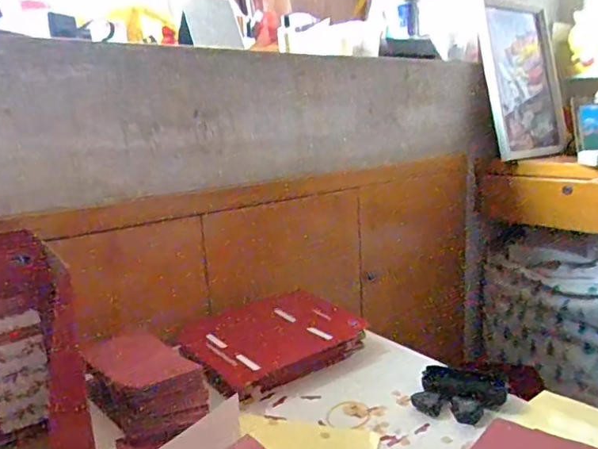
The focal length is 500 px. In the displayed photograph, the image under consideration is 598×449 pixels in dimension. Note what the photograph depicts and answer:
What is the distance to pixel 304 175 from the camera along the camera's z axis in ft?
3.461

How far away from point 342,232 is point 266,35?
721 mm

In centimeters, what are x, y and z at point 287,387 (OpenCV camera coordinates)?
(-1.7, 24.0, 73.4)

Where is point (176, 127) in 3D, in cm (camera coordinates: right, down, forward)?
(-21.0, -16.6, 86.6)

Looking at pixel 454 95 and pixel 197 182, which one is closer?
pixel 197 182

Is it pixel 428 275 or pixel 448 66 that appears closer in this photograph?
pixel 448 66

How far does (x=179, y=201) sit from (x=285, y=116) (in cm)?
29.4

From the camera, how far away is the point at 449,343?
1446 mm

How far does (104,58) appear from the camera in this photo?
759 millimetres

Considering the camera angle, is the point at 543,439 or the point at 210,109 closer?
the point at 543,439

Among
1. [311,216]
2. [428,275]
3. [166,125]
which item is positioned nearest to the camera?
[166,125]

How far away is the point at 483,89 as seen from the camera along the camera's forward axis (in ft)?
4.465

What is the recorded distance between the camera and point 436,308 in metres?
1.466

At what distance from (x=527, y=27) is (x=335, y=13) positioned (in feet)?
2.050

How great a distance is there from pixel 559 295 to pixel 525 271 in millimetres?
103

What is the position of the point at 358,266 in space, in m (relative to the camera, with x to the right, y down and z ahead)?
(0.134, 0.096, 1.127)

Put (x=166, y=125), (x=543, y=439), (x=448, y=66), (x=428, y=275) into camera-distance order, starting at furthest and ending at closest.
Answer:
(x=428, y=275), (x=448, y=66), (x=166, y=125), (x=543, y=439)

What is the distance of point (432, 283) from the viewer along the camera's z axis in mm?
1468

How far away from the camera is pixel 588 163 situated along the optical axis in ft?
3.951

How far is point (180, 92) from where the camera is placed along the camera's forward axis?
2.808 ft

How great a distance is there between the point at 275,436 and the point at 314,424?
0.059 meters

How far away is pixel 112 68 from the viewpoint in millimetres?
772

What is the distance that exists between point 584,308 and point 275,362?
0.919 meters
